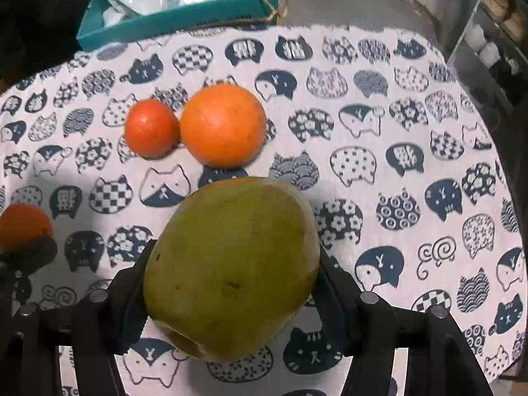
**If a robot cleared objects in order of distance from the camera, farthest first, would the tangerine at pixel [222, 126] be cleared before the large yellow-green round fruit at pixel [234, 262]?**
yes

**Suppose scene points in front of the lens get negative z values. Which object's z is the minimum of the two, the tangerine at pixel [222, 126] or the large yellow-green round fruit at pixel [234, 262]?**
the tangerine

